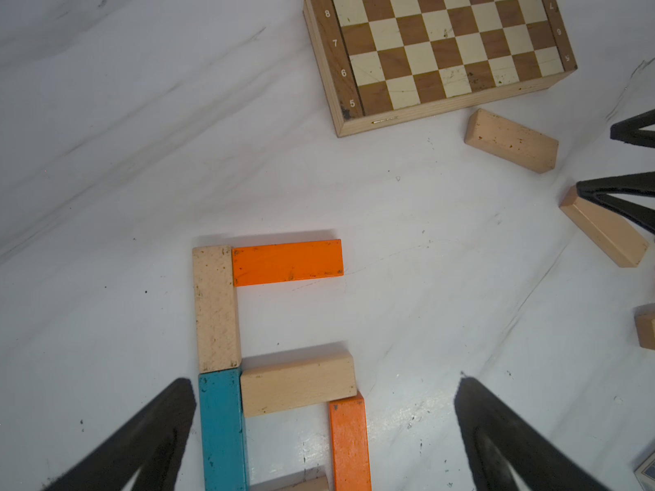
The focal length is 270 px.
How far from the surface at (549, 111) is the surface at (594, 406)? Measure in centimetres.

roughly 27.9 centimetres

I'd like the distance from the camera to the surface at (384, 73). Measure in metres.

That's 0.232 metres.

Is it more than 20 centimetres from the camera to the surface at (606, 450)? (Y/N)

Y

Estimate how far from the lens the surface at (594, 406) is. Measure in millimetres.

That's 269 millimetres.

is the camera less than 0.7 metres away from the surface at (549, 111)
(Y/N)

Y

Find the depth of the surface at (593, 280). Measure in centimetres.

Close to 28.0 centimetres.

